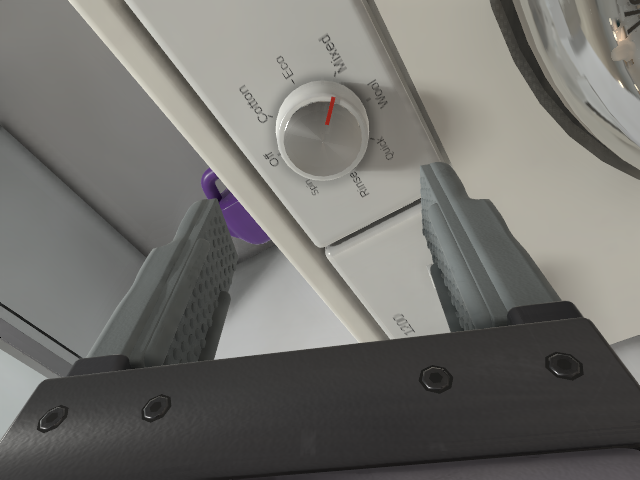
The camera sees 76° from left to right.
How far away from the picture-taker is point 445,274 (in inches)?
4.67

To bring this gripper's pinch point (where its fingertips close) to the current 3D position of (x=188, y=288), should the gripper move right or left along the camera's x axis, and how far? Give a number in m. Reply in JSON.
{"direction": "left", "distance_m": 0.036}

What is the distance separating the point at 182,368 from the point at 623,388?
0.214 ft

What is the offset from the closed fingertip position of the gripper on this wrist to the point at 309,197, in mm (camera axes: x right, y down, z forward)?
(-8, -17, 105)

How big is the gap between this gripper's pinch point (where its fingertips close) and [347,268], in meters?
0.14

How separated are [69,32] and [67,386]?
0.86m

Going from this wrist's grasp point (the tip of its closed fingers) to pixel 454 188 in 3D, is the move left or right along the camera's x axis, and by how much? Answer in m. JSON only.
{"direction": "right", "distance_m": 0.040}

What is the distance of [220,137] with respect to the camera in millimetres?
238

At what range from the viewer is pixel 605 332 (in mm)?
338

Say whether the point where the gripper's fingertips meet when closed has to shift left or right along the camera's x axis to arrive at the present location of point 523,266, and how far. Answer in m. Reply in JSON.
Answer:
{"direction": "right", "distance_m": 0.044}

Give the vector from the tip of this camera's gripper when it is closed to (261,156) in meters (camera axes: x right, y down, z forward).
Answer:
(-0.036, -0.040, 0.089)

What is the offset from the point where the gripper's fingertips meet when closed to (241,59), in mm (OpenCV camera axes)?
(-42, -84, 58)

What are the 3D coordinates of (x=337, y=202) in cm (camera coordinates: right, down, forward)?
(1.1, -2.4, 26.0)

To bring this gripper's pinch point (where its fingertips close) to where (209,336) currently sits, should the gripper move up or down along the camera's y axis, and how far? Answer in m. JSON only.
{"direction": "down", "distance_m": 0.039}

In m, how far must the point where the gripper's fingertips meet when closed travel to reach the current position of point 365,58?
0.10

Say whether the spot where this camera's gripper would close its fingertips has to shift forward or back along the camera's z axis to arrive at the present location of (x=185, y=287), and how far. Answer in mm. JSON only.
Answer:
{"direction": "back", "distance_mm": 45}

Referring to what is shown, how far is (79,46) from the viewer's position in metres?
0.74

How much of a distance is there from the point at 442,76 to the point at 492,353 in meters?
0.20

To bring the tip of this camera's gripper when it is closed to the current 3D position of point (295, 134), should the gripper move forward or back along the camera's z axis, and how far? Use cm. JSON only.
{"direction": "forward", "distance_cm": 6.0}

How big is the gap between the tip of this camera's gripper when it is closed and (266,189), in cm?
11.5
